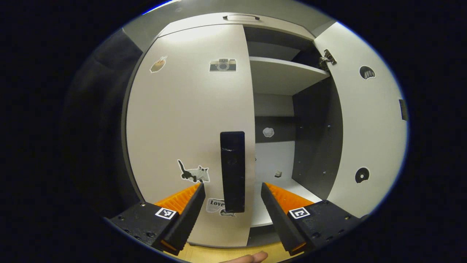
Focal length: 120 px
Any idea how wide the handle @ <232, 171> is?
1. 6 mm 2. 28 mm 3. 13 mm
2.
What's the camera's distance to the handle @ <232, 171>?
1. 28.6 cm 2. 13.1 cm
2.
